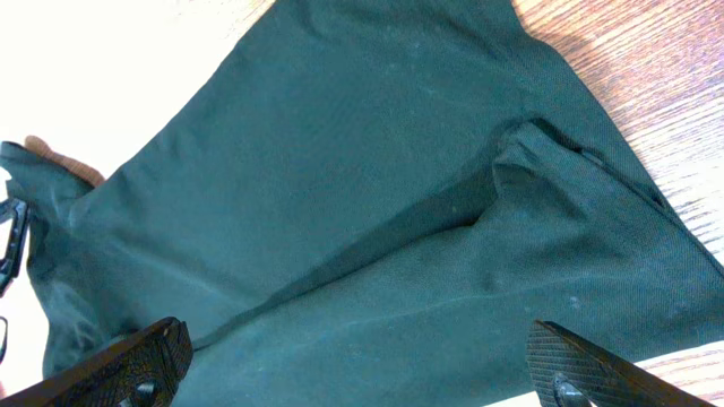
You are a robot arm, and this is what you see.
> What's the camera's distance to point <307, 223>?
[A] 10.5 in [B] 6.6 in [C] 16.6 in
[A]
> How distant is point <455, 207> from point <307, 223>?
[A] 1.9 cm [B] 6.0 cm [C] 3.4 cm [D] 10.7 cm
[D]
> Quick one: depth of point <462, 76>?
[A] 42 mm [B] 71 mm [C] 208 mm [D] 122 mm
[C]
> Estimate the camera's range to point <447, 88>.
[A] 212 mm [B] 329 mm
[A]
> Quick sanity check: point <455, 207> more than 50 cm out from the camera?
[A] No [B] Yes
[A]
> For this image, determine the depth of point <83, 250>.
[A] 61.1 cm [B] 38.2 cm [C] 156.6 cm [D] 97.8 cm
[B]
